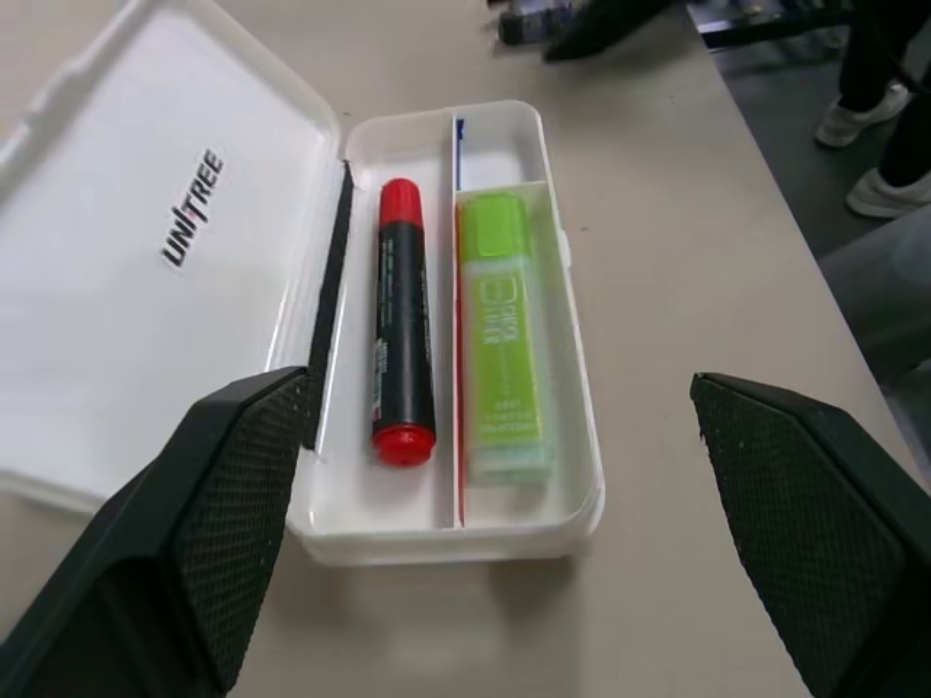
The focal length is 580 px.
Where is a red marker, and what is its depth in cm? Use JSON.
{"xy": [403, 335], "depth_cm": 18.2}
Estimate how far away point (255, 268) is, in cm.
18.6
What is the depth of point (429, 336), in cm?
19.6
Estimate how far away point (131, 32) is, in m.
0.168
